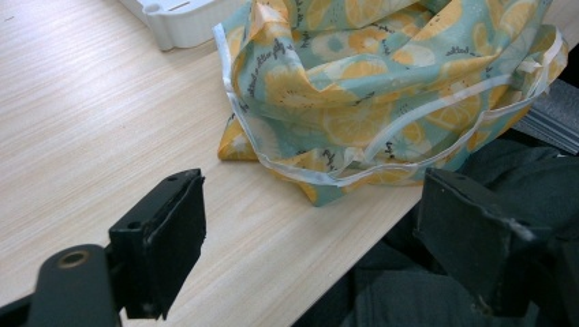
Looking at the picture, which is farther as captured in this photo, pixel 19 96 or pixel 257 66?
pixel 19 96

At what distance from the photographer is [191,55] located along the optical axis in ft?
0.889

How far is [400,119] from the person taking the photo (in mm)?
192

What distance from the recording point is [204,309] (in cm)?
16.0

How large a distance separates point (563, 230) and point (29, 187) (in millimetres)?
403

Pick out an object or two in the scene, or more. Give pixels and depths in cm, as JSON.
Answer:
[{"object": "lemon-print bag", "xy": [381, 87], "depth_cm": 13.5}]

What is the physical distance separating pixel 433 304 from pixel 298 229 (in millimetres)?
112

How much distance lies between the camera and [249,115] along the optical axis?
0.652 feet

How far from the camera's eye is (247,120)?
7.81 inches

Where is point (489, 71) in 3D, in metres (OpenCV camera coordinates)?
(0.142, -0.066, 0.209)

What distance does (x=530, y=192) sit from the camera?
0.260 meters

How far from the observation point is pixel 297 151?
0.653 ft

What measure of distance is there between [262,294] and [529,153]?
0.956 feet

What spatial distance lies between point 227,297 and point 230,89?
0.136m

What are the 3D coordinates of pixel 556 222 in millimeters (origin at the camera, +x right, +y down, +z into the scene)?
(223, 50, 246)

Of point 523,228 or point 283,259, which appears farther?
point 283,259

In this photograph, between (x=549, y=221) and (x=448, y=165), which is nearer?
(x=448, y=165)

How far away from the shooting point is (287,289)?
0.167 metres
